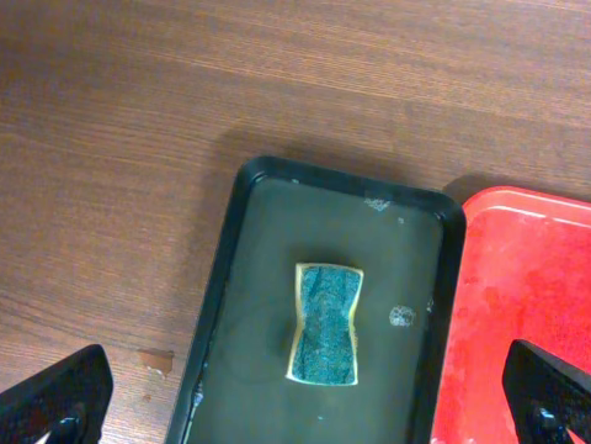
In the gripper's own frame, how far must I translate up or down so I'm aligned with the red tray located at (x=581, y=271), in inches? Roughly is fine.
5 inches down
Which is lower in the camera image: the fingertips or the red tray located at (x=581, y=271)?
The fingertips
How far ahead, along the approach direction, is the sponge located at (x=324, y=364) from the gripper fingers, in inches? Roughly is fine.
6 inches
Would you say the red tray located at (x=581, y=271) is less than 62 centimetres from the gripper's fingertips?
Yes
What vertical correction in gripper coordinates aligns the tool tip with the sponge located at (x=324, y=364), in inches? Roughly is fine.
6 inches down
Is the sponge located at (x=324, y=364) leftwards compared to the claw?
No
